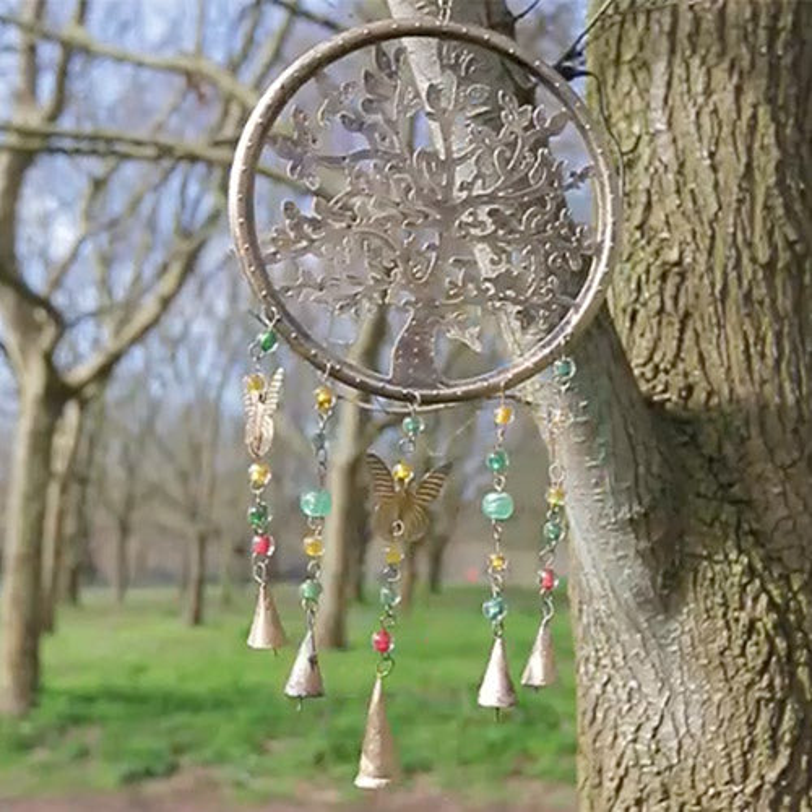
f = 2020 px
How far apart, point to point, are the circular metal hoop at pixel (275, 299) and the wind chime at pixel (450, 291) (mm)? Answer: 77
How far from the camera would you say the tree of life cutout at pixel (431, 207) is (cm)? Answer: 85
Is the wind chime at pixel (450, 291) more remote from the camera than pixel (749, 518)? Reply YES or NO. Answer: NO
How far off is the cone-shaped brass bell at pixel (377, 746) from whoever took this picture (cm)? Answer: 89
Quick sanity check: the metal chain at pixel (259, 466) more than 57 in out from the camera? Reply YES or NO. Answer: NO
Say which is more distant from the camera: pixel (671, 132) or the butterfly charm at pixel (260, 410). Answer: pixel (671, 132)
